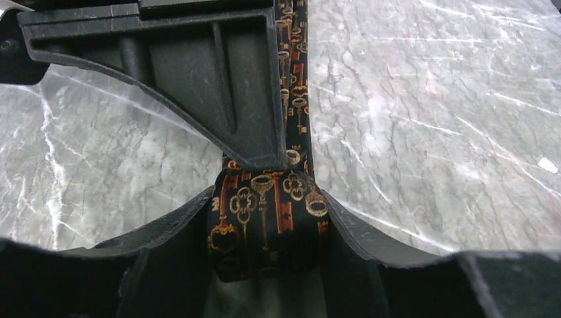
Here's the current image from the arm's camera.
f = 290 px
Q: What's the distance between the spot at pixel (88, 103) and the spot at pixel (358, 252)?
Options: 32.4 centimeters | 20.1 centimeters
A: 20.1 centimeters
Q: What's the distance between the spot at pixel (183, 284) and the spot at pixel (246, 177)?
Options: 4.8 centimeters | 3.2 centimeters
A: 4.8 centimeters
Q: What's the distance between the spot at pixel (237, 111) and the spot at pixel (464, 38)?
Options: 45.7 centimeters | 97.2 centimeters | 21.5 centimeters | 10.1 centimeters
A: 21.5 centimeters
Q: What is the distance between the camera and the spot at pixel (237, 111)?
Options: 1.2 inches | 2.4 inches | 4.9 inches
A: 4.9 inches
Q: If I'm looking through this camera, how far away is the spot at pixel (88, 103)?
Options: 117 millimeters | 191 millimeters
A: 191 millimeters
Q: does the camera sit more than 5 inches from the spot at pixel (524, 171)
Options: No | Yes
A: Yes
